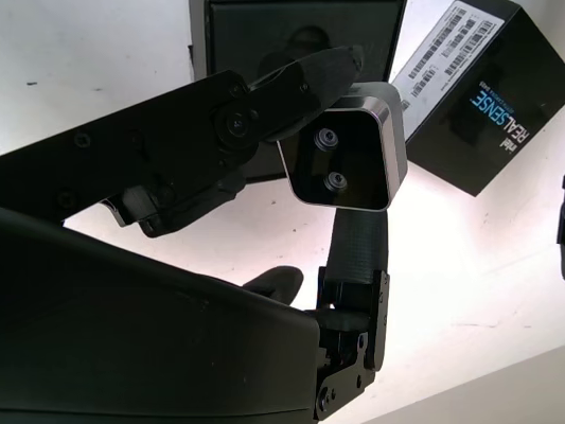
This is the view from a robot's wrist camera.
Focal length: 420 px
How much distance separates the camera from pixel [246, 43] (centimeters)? 16.6 centimeters
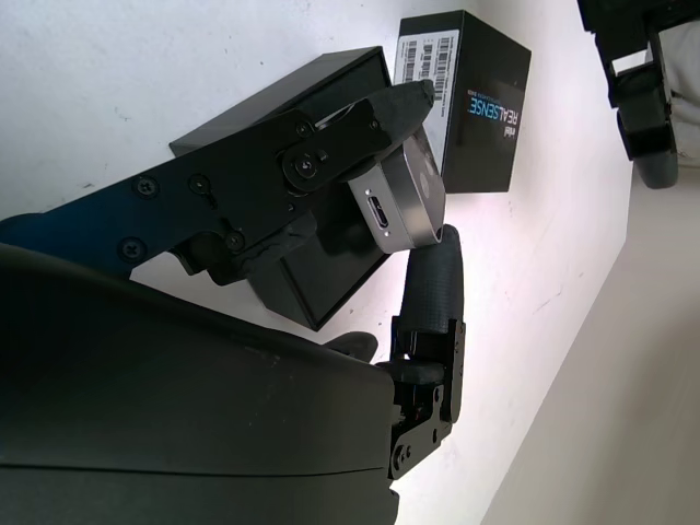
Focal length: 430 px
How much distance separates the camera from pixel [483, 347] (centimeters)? 44.2 centimeters
